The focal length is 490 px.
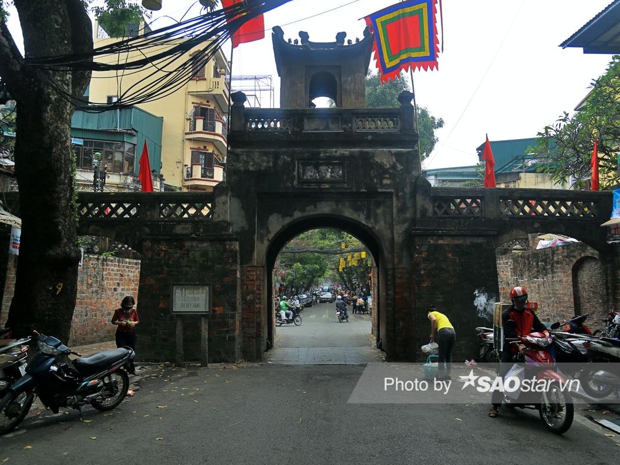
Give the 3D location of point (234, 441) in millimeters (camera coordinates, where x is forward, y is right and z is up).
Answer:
(4928, -756, -2094)

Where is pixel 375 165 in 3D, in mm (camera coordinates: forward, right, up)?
(10846, 1457, 1482)

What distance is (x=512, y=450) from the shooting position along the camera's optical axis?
15.3ft

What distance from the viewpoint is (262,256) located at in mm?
10807

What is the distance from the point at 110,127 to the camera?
2621 centimetres

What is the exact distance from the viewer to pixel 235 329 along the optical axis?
402 inches

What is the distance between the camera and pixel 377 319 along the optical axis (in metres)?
14.3

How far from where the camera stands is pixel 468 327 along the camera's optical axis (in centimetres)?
1004

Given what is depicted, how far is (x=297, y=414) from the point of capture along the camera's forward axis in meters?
5.97

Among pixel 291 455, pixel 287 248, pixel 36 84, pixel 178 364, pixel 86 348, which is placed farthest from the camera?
pixel 287 248

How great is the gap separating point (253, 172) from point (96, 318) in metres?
7.19

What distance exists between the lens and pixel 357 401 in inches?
260

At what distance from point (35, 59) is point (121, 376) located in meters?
4.22

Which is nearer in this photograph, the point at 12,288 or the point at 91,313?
the point at 12,288

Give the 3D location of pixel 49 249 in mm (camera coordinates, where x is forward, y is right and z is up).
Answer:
(6427, -3377, -224)

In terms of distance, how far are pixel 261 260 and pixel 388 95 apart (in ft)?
62.6

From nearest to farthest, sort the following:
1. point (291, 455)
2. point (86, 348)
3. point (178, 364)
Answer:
1. point (291, 455)
2. point (178, 364)
3. point (86, 348)

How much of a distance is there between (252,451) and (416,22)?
410 inches

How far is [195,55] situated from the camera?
23.0 ft

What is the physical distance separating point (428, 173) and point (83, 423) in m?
36.1

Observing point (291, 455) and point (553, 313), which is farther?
point (553, 313)

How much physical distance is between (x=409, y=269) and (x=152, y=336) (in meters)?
5.59

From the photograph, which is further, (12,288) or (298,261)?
(298,261)
